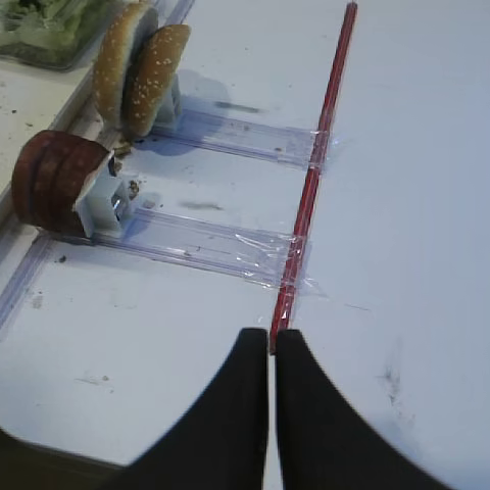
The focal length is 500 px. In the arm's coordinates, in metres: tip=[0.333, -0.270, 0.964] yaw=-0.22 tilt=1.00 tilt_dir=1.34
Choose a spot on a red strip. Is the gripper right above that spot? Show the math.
Red strip: at (304, 214)
Where the gripper would land: (263, 484)
Error right in the picture ≈ 0.028 m
Error up in the picture ≈ 0.174 m
Picture right, in the arm's axes = (cos(yaw), sin(yaw)) = (cos(-0.22), sin(-0.22)) = (0.976, -0.218)
Picture up, in the arm's axes = (-sin(yaw), cos(yaw)) = (0.218, 0.976)
Move = error right × picture right + error up × picture up = 0.028 × (0.976, -0.218) + 0.174 × (0.218, 0.976) = (0.065, 0.164) m
New position = tip + move = (0.333, -0.270) + (0.065, 0.164) = (0.398, -0.106) m
Distance to move = √(0.065² + 0.164²) = 0.176 m
Lined up (within 0.02 m)? 0.176 ≥ 0.02, so no
